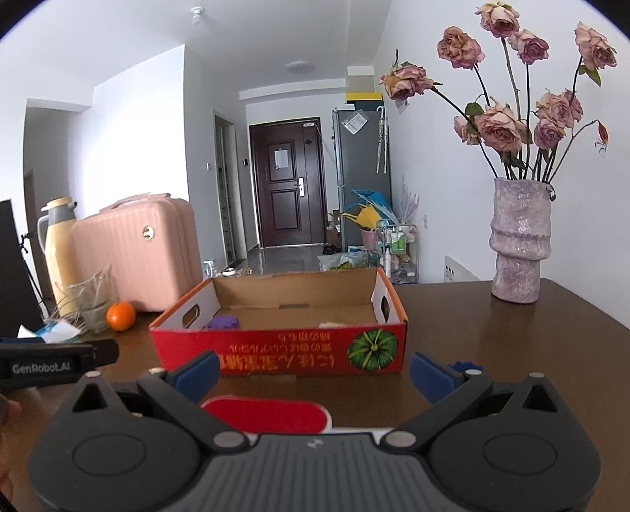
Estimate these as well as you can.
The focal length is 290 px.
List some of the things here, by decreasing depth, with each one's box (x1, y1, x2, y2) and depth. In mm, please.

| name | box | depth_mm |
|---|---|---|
| brown door | [250, 119, 325, 247] | 4459 |
| gray refrigerator | [333, 109, 391, 251] | 2783 |
| metal rolling cart | [376, 220, 419, 285] | 1888 |
| pink suitcase | [70, 194, 202, 312] | 498 |
| red cardboard box | [150, 269, 408, 375] | 479 |
| orange fruit | [106, 302, 136, 332] | 474 |
| dried pink rose | [454, 116, 481, 145] | 472 |
| purple object | [206, 315, 240, 329] | 470 |
| textured ceramic vase | [490, 178, 551, 304] | 428 |
| dried pink rose | [380, 63, 434, 101] | 321 |
| dried pink rose | [474, 98, 527, 153] | 293 |
| red oval mat | [202, 395, 332, 434] | 247 |

